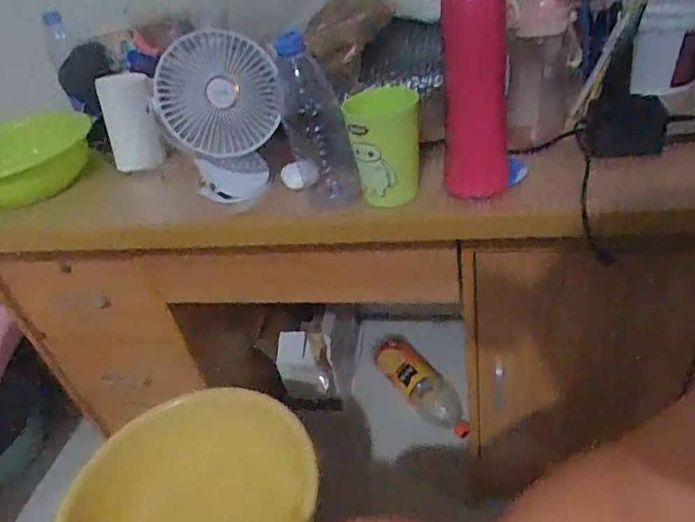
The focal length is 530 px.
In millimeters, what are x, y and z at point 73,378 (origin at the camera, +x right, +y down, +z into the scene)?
(-527, 227, 1022)

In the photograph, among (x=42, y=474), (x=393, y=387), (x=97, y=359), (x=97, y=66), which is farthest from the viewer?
(x=393, y=387)

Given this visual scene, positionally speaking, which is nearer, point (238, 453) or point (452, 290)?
point (452, 290)

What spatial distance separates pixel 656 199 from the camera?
1.935 ft

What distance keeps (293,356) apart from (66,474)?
1.728ft

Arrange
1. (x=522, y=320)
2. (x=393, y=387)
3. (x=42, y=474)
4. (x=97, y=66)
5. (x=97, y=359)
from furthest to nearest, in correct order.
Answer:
(x=393, y=387)
(x=42, y=474)
(x=97, y=359)
(x=97, y=66)
(x=522, y=320)

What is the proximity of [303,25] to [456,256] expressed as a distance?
1.228 ft

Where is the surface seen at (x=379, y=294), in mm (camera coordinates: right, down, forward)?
(46, 49, 766)

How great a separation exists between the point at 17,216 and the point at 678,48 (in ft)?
3.435

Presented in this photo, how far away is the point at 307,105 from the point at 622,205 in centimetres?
36.4

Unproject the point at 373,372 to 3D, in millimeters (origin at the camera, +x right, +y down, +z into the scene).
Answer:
(67, 291, 1386)

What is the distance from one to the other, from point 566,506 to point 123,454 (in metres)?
0.733

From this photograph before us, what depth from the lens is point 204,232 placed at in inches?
27.52

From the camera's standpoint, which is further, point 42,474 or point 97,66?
point 42,474

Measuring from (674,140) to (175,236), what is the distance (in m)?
0.637

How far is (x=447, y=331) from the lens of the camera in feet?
4.525

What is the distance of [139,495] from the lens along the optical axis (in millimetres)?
876

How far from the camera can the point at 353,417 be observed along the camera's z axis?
1269mm

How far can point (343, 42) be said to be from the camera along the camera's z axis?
0.654 metres

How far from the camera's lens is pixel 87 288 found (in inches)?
35.35

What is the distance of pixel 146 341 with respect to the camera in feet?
3.164

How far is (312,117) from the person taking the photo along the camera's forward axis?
1.962 feet

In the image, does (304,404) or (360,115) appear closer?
(360,115)
